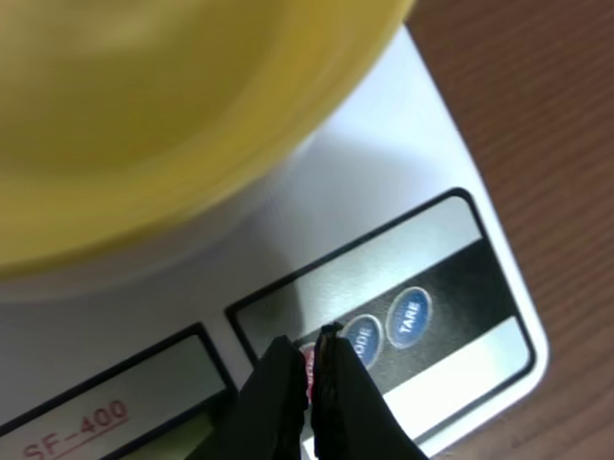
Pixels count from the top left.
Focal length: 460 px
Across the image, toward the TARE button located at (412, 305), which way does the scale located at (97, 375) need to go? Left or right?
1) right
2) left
1

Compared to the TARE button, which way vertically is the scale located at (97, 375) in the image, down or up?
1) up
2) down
2

